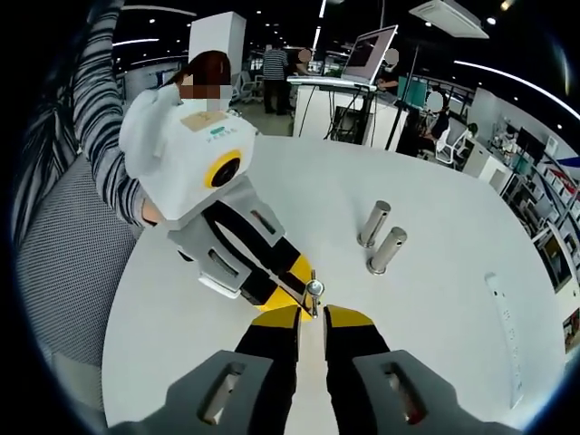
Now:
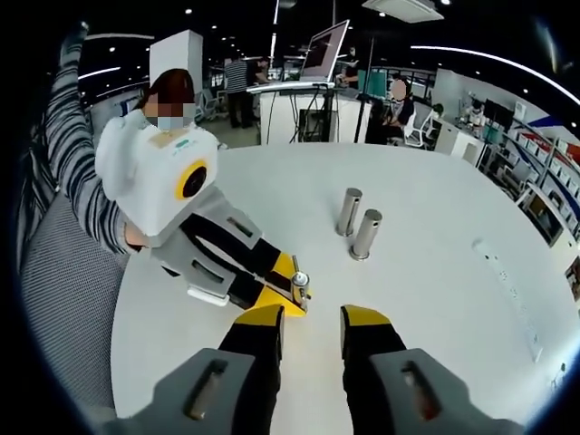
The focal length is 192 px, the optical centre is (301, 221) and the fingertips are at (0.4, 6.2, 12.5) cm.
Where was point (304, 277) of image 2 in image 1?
[319, 286]
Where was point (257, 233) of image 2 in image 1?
[280, 231]
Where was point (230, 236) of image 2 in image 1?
[252, 230]
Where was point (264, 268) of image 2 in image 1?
[280, 268]
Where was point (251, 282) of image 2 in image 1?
[265, 280]
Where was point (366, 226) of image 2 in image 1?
[389, 243]
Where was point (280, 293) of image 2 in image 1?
[292, 295]
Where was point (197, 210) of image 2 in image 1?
[222, 198]
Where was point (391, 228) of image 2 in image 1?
[412, 248]
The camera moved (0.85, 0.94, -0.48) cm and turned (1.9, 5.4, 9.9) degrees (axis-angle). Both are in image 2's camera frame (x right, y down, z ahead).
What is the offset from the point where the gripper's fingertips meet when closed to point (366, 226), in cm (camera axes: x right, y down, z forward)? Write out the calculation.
In image 1: (389, 243)
Lens distortion: small
Corrected for the turn = (389, 243) rotated by (-1.9, -5.4, -9.9) degrees = (371, 235)
Parallax in y = 235 − 226 = 9 px, too small to triangulate
Depth by eye ≈ 19.6 cm
Right of the camera ≈ 6.8 cm
Down from the camera ≈ 0.5 cm
Offset = (right, down, depth) − fingertips = (6.8, 0.5, 19.6) − (0.4, 6.2, 12.5) = (6.4, -5.7, 7.1) cm
Would the fingertips close on that exact spot? no
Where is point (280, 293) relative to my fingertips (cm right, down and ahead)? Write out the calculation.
In image 1: (292, 295)
Lens distortion: too large to triangulate
Depth by eye ≈ 14.6 cm
Right of the camera ≈ -1.7 cm
Down from the camera ≈ 5.7 cm
Offset = (right, down, depth) − fingertips = (-1.7, 5.7, 14.6) − (0.4, 6.2, 12.5) = (-2.1, -0.5, 2.1) cm
Would the fingertips close on that exact spot? no
